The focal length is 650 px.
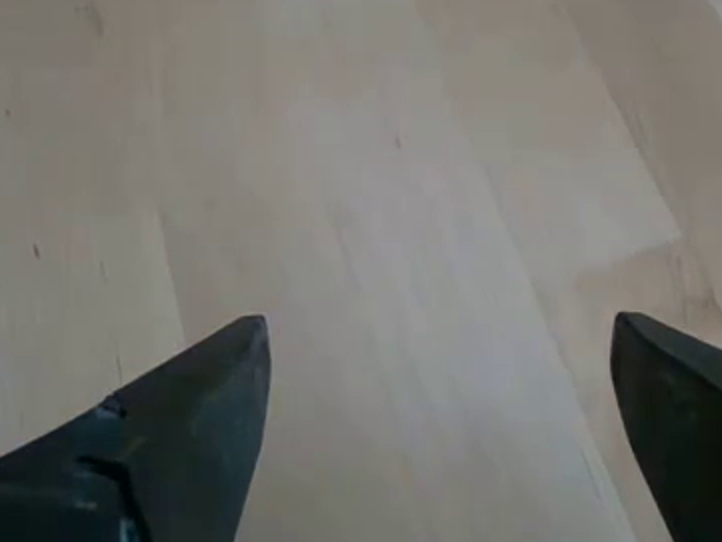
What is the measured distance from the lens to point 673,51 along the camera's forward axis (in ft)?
0.664

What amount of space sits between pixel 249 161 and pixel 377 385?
0.074 m

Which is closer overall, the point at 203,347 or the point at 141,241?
the point at 203,347

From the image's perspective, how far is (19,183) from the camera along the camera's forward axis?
0.187 metres

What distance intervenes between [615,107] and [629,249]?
0.153ft

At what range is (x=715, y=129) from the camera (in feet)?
0.635

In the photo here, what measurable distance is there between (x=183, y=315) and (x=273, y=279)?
0.025 m

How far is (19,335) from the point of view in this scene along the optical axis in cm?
17.3

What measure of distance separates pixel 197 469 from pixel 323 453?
0.091 m

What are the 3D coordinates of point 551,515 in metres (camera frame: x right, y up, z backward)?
(0.046, -0.059, -0.160)

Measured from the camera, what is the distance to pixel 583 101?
196mm

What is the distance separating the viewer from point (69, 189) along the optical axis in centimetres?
18.7

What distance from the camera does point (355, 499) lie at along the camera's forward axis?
0.161 m

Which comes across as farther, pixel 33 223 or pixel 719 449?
pixel 33 223

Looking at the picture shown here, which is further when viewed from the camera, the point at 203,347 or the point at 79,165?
the point at 79,165

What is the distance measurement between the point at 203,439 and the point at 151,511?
1.2 cm

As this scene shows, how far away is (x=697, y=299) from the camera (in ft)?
0.580

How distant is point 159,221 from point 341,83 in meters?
0.068

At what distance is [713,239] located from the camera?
0.182 meters

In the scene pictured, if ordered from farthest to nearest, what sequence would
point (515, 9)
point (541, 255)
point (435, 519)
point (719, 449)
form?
point (515, 9) → point (541, 255) → point (435, 519) → point (719, 449)

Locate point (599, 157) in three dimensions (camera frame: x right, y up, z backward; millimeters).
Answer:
(71, 34, -190)

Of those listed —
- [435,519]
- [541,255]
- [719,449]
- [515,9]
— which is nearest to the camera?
[719,449]

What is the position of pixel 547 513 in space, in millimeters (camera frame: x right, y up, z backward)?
(45, -59, -160)
